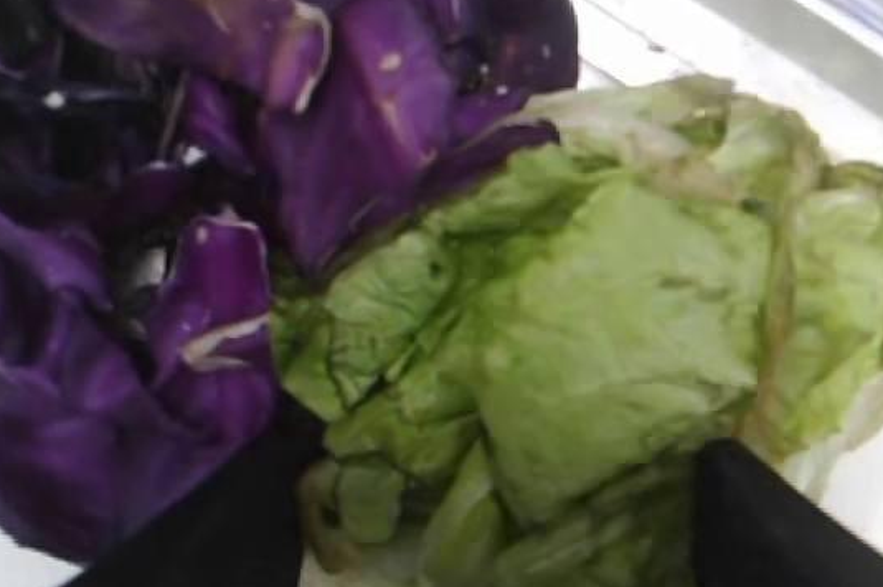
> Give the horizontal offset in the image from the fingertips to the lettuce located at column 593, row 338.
right by 0.5 inches
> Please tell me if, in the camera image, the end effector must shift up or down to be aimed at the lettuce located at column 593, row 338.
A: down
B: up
B: up
